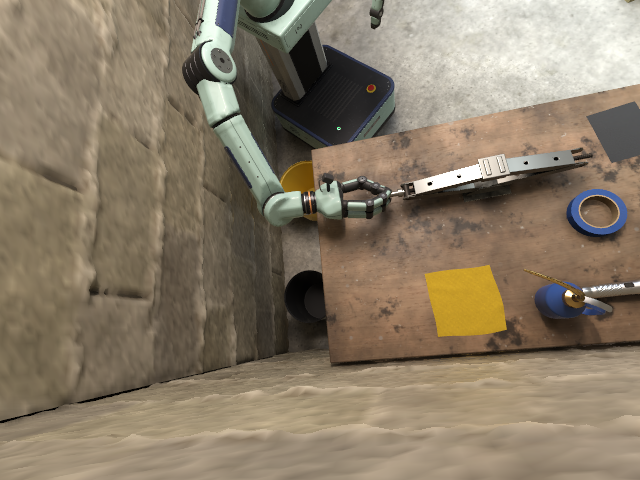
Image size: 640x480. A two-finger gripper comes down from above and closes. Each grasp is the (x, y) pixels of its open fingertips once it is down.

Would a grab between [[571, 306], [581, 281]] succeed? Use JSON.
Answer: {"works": true}

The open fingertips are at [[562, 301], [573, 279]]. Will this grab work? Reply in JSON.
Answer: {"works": true}

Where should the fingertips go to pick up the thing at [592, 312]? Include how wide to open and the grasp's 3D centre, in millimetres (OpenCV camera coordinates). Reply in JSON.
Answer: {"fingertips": [[585, 318], [599, 293]], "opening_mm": 58, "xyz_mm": [552, 133, 685]}

